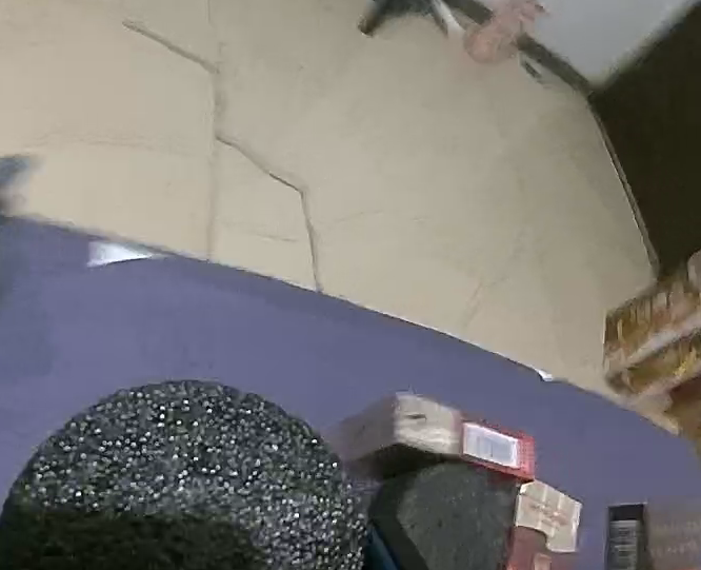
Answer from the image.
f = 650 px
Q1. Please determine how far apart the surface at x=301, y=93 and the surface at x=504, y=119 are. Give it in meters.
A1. 0.822 meters.

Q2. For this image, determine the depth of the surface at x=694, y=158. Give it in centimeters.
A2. 213.9 centimeters.

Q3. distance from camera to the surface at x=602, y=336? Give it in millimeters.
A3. 1676 millimeters.

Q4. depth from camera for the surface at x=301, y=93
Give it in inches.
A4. 55.5 inches.

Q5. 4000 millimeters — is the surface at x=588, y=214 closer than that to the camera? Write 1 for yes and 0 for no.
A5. 1

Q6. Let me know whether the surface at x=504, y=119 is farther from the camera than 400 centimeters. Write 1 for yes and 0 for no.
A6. 0

